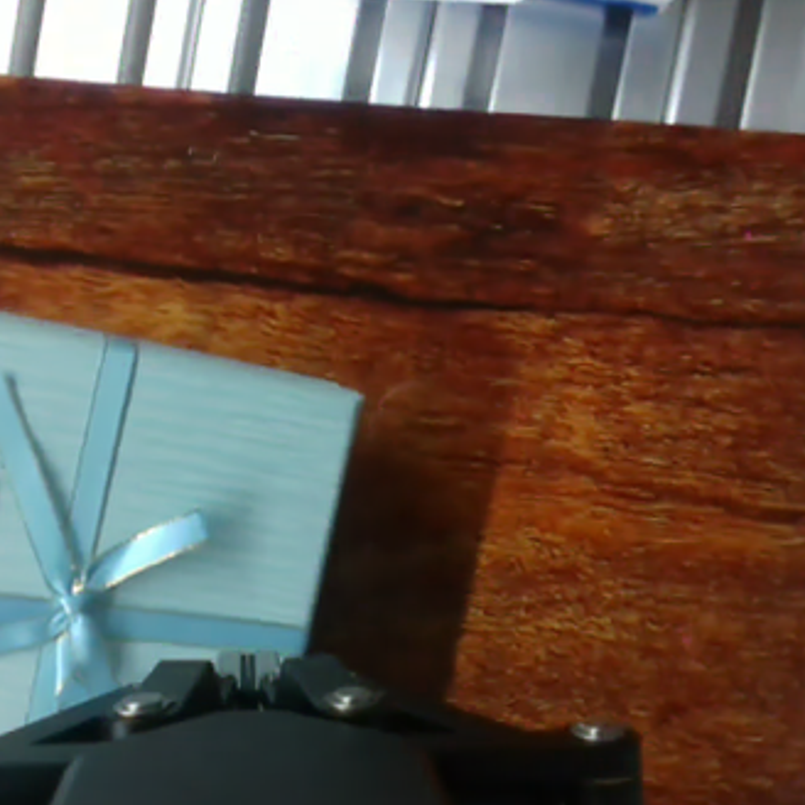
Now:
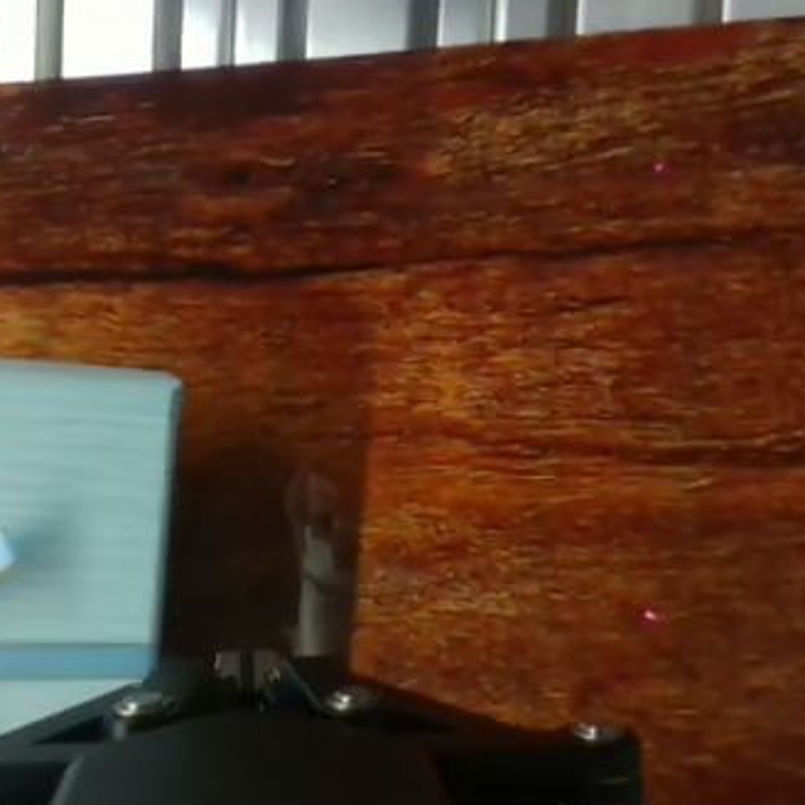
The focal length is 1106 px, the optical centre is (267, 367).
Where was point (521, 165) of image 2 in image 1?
[675, 237]
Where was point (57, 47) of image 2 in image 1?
[253, 66]
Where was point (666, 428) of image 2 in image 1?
[771, 489]
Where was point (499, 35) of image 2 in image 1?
[670, 118]
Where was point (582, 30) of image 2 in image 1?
[746, 126]
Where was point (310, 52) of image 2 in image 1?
[492, 106]
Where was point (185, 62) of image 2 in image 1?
[373, 97]
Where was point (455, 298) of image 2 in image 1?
[598, 348]
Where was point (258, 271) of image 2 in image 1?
[418, 298]
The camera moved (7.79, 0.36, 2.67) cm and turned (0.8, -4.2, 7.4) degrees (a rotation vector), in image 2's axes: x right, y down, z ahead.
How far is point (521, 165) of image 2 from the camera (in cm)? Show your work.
Match in image 1: (675, 237)
Lens distortion: small
Without the rotation = (675, 237) rotated by (-0.8, 4.2, -7.4) degrees = (749, 191)
Parallax in x = 749 − 521 = 228 px
Pixels from centre = 749 − 267 = 482 px
Depth = (focal length × move right − pixels from centre × move ahead) ÷ parallax = (1106 × 7.79 − 482 × 2.67) ÷ 228 = (8615.74 − 1286.94) ÷ 228 = 7328.8 ÷ 228 = 32.1 cm
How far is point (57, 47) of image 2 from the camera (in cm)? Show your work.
Match in image 1: (253, 66)
Lens distortion: small
Without the rotation = (253, 66) rotated by (-0.8, 4.2, -7.4) degrees = (296, 81)
Parallax in x = 296 − 57 = 239 px
Pixels from centre = 296 − 267 = 29 px
Depth = (focal length × move right − pixels from centre × move ahead) ÷ parallax = (1106 × 7.79 − 29 × 2.67) ÷ 239 = (8615.74 − 77.43) ÷ 239 = 8538.31 ÷ 239 = 35.7 cm
